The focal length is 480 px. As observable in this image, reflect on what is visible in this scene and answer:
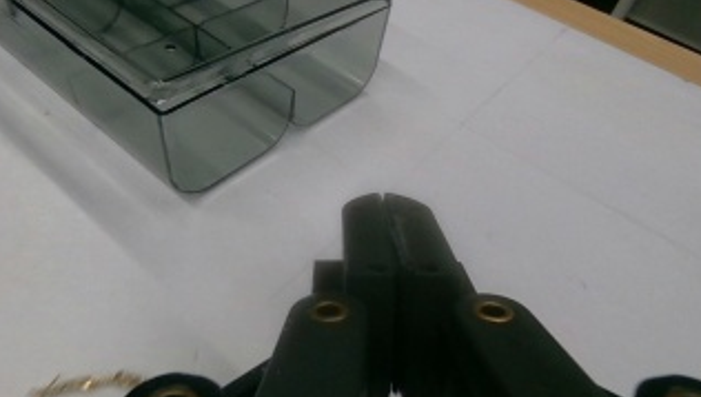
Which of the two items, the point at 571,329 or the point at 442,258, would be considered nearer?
the point at 442,258

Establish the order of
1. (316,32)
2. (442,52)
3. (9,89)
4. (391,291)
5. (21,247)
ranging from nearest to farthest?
1. (391,291)
2. (21,247)
3. (316,32)
4. (9,89)
5. (442,52)

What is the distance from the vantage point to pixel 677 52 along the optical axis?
37.2 cm

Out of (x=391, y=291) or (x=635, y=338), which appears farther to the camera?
(x=635, y=338)

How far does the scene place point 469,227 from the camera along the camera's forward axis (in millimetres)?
195

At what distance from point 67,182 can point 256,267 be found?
8.1cm

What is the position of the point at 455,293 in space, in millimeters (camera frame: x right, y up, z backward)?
(17, -15, -77)

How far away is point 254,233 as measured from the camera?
0.18 metres

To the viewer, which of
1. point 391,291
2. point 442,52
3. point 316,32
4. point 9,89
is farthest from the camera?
point 442,52

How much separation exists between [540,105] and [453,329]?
221mm

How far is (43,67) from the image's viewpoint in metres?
0.20

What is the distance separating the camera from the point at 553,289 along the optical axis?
181mm

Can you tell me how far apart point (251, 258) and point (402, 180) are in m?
0.07

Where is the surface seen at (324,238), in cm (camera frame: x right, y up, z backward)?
(-1.0, -1.5, -18.1)

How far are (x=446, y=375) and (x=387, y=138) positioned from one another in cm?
15.9

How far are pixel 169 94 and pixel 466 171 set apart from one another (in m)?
0.13

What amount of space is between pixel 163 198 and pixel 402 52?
16.2 centimetres

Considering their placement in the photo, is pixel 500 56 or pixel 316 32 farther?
pixel 500 56

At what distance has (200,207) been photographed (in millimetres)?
182

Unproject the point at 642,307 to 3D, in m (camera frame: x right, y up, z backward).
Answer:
(0.110, -0.041, -0.181)

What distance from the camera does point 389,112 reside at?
238 mm

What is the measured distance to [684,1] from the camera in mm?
1317

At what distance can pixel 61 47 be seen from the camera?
17.2 centimetres
